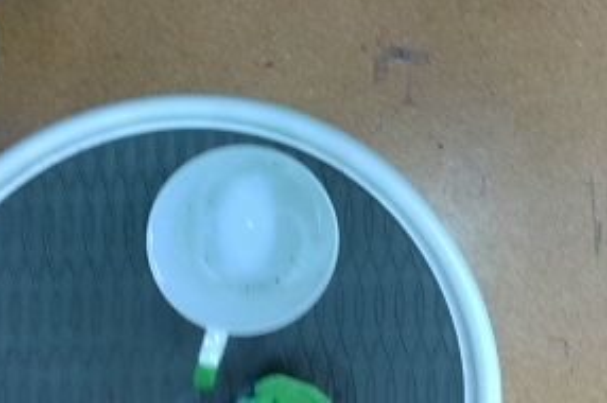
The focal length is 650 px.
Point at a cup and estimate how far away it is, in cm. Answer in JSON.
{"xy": [245, 232], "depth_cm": 31.6}
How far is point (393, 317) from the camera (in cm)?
32.4
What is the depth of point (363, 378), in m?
0.32
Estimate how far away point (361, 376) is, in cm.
32.1
